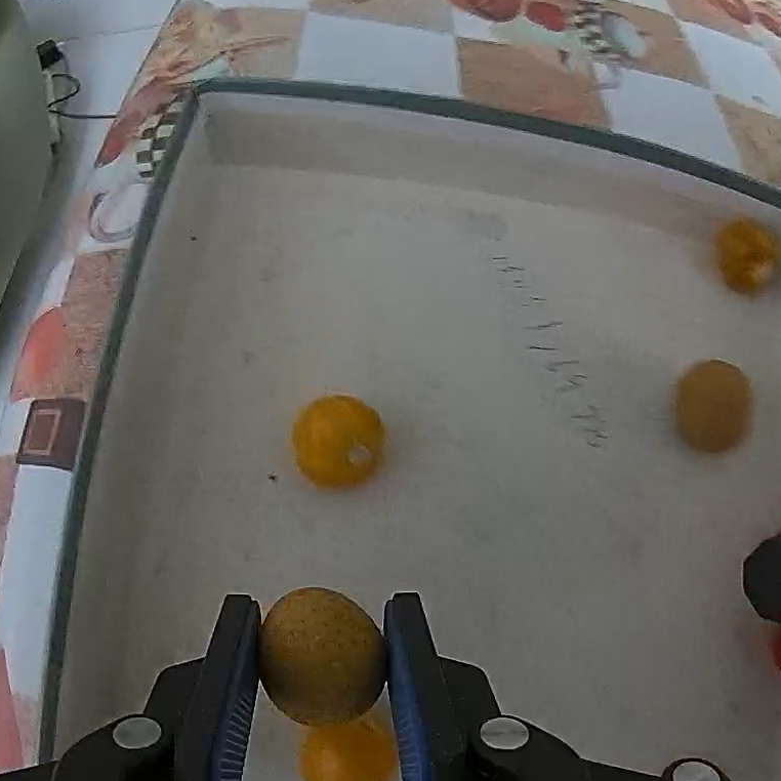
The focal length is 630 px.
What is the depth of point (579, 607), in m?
0.150
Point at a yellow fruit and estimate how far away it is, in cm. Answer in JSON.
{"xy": [336, 432], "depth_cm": 14.2}
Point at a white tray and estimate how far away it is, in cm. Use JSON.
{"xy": [387, 251], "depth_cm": 17.9}
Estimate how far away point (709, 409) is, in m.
0.149
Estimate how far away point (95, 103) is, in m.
0.958
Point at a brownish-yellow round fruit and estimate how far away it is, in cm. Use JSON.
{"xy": [319, 640], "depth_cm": 11.0}
